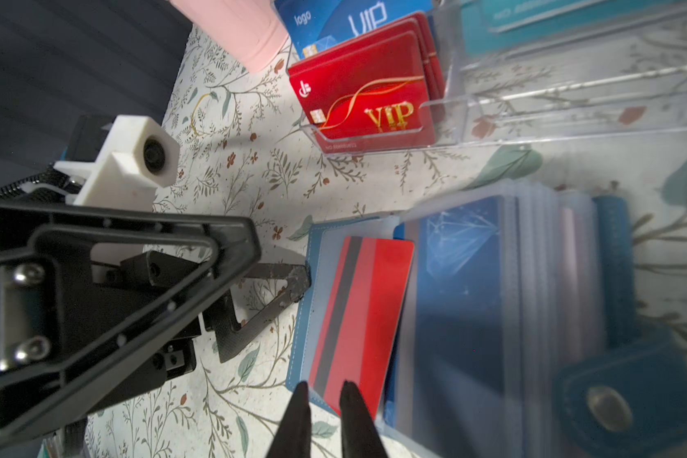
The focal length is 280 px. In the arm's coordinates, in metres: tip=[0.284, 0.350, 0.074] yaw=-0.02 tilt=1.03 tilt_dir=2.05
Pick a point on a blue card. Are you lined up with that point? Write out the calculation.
Blue card: pixel (323, 23)
Spot straight below the gripper: (379, 388)
Gap right in the picture ~ 0.006 m (measured in the arm's xy plane; from this camera angle, the point appears left of the landing spot)
Gap up in the picture ~ 0.169 m
Picture right, in the arm's axes = (cos(yaw), sin(yaw)) = (cos(-0.02), sin(-0.02)) = (1.000, -0.020)
Picture up, in the arm's axes = (-sin(yaw), cos(yaw)) = (0.020, 1.000)
Move = gap right * picture right + gap up * picture up = 0.006 * (1.000, -0.020) + 0.169 * (0.020, 1.000) = (0.009, 0.169) m
Target = tip + move = (0.284, 0.350) + (0.009, 0.169) = (0.293, 0.519) m
Length of the move = sqrt(0.009**2 + 0.169**2) = 0.169 m
Lined up (within 0.02 m)? 0.169 >= 0.02, so no
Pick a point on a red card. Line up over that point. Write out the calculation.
Red card: pixel (372, 274)
Spot straight below the gripper: (379, 388)
Gap right in the picture ~ 0.000 m
Gap up in the picture ~ 0.049 m
Picture right, in the arm's axes = (cos(yaw), sin(yaw)) = (cos(-0.02), sin(-0.02)) = (1.000, -0.020)
Picture up, in the arm's axes = (-sin(yaw), cos(yaw)) = (0.020, 1.000)
Move = gap right * picture right + gap up * picture up = 0.000 * (1.000, -0.020) + 0.049 * (0.020, 1.000) = (0.001, 0.049) m
Target = tip + move = (0.284, 0.350) + (0.001, 0.049) = (0.285, 0.399) m
Length of the move = sqrt(0.001**2 + 0.049**2) = 0.049 m
Lined up before the move (within 0.02 m)? 0.049 >= 0.02, so no
